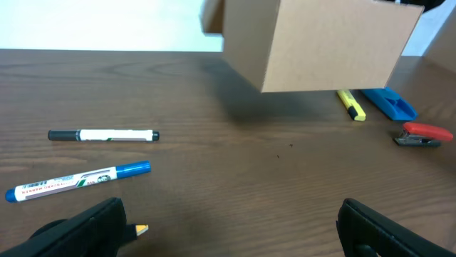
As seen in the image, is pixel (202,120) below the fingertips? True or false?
false
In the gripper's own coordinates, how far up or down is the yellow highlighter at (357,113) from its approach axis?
10.0 cm down
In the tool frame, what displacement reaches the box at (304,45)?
8.3 cm right; 4.3 cm up; 20.0 cm forward
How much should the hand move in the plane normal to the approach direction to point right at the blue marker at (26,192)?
20.9 cm left; 9.0 cm down
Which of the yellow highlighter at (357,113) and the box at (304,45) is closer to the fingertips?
the box
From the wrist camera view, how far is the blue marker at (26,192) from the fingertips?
25.3 cm
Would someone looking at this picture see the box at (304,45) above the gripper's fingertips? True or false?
true
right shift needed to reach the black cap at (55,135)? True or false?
false
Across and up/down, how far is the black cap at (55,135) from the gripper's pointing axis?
22.9 cm left; 6.8 cm down
